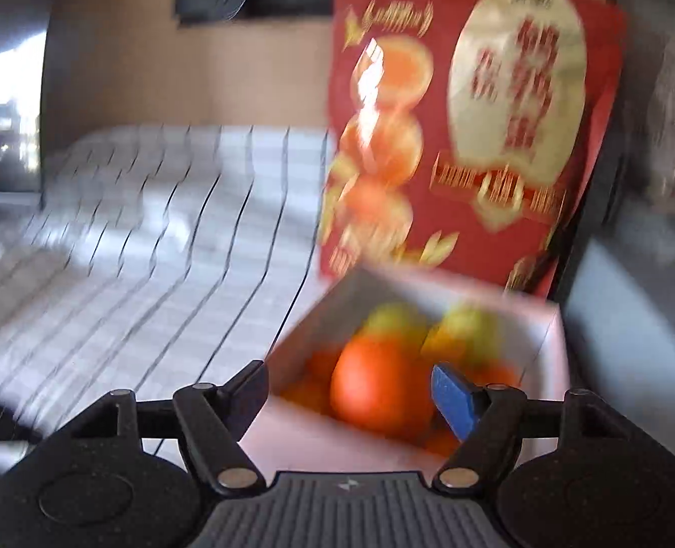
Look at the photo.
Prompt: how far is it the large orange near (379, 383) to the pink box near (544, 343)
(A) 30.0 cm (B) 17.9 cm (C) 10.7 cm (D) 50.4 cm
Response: (B)

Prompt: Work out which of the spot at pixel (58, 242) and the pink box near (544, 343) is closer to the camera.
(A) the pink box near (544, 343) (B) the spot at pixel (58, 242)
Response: (A)

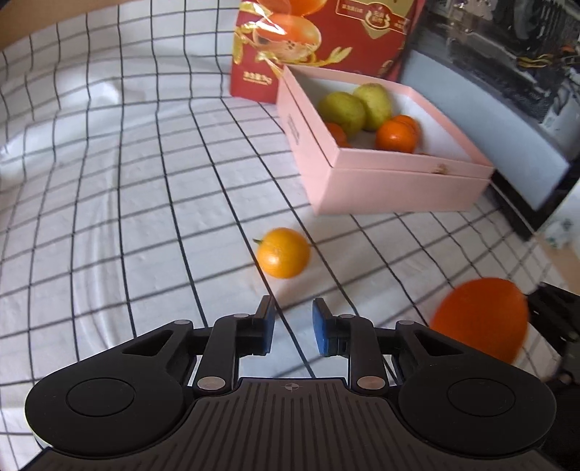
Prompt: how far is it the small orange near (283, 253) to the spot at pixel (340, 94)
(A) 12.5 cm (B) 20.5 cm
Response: (B)

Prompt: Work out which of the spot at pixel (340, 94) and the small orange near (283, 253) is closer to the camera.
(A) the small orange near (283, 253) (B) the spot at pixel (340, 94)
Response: (A)

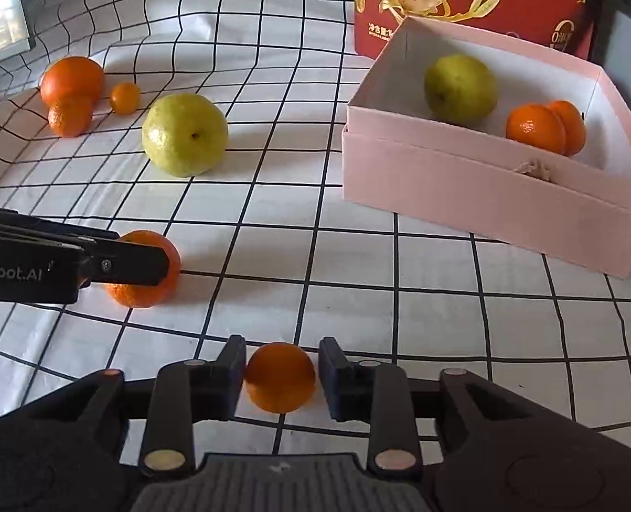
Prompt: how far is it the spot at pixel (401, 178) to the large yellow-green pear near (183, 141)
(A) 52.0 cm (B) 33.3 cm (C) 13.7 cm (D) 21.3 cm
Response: (C)

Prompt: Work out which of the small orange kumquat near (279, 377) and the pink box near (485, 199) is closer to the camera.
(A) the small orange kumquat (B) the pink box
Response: (A)

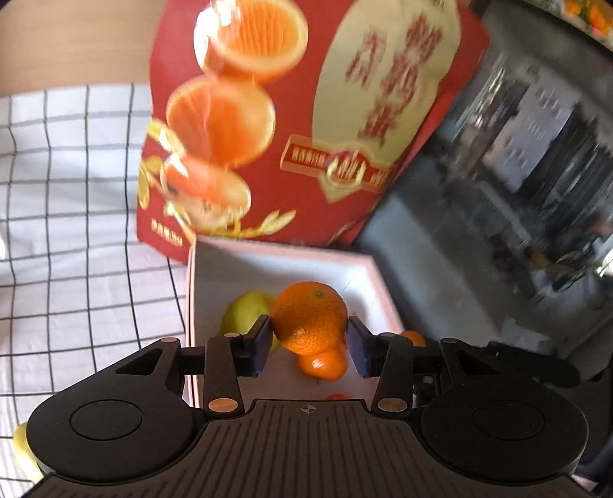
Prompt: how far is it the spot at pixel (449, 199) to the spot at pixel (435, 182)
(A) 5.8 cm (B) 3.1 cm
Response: (B)

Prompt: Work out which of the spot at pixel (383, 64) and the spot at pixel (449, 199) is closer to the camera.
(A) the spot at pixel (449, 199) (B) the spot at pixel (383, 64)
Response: (B)

